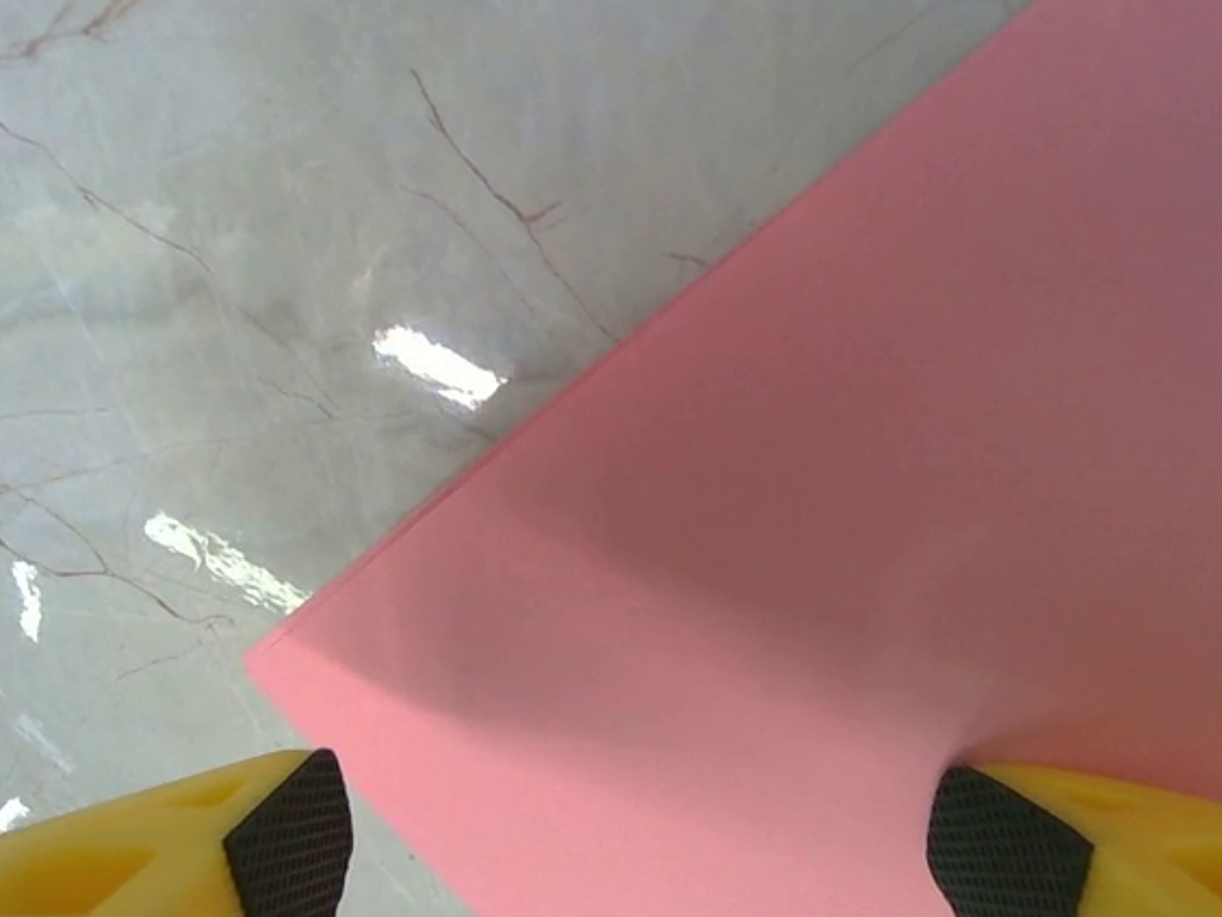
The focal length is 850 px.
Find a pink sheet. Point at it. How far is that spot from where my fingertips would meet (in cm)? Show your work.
Where the fingertips would meet: pixel (655, 792), depth ~ 9.3 cm
Pink sheet: pixel (971, 467), depth ~ 7.5 cm
Ahead = object depth - fingertip depth = 7.5 - 9.3 = -1.8 cm
Right of the fingertips ~ 2.8 cm
Down from the fingertips ~ -3.5 cm
Straight-line distance = sqrt(ahead**2 + right**2 + down**2) = sqrt((-1.8)**2 + 2.8**2 + (-3.5)**2) = 4.8 cm
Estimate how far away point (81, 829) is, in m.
0.073
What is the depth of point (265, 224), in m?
0.086
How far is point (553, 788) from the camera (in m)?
0.105
